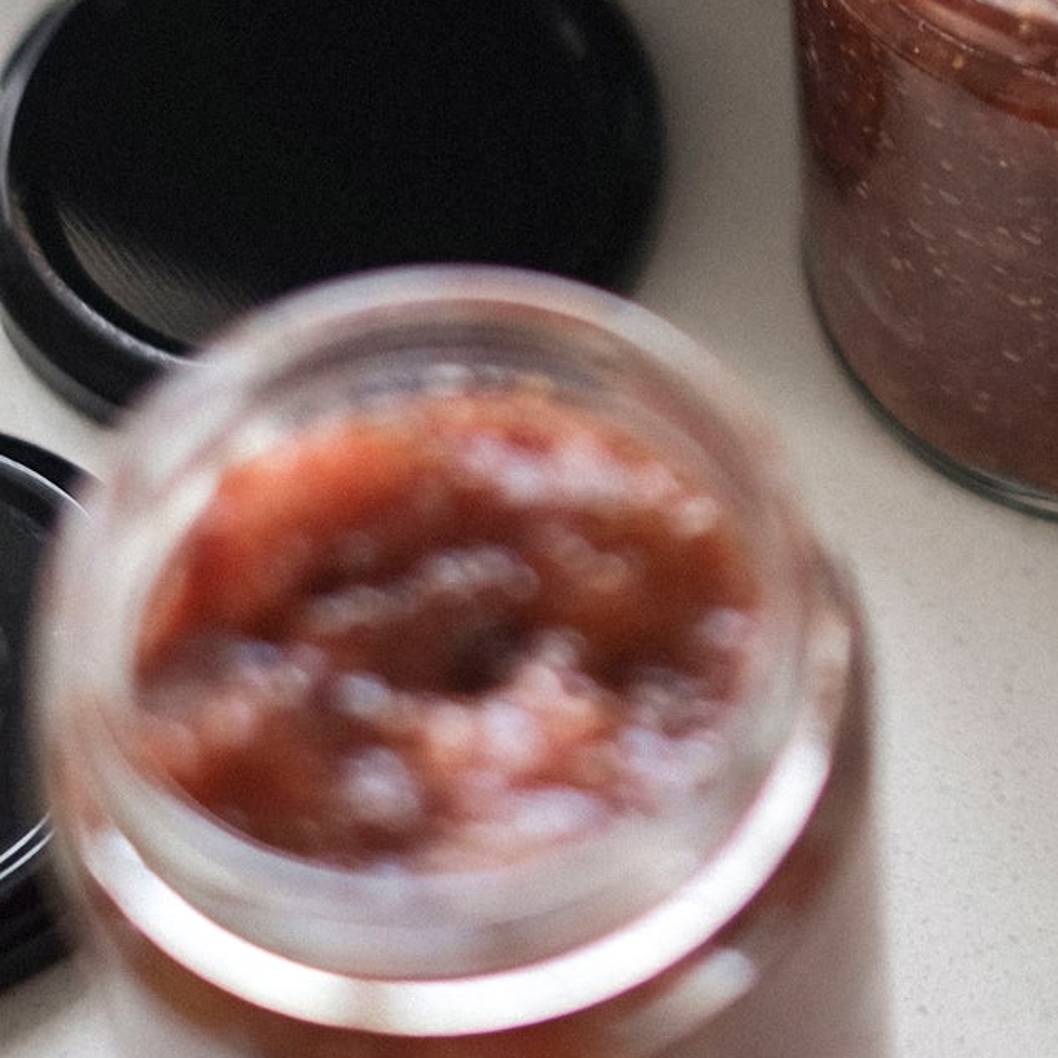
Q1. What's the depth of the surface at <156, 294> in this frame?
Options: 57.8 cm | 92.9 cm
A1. 57.8 cm

